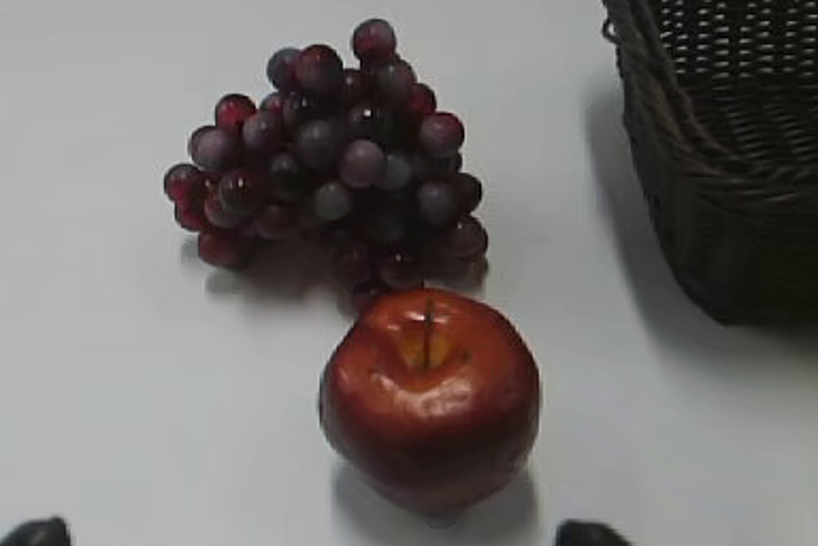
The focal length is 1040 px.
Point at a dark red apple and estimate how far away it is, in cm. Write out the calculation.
Location: (429, 399)
Opposite edges: (348, 335), (525, 464)
Span in pixels = sqrt((525 - 348)^2 + (464 - 335)^2) = 219 px
Physical span: about 7.4 cm
Distance from the camera = focal length * physical span / span in pixels = 1040 * 7.4 / 219 = 35.1 cm
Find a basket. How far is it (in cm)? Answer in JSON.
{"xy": [797, 116], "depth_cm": 50.7}
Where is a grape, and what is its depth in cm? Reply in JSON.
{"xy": [333, 165], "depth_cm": 43.4}
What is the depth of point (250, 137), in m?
0.437
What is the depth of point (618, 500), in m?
0.393
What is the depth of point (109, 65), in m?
0.580
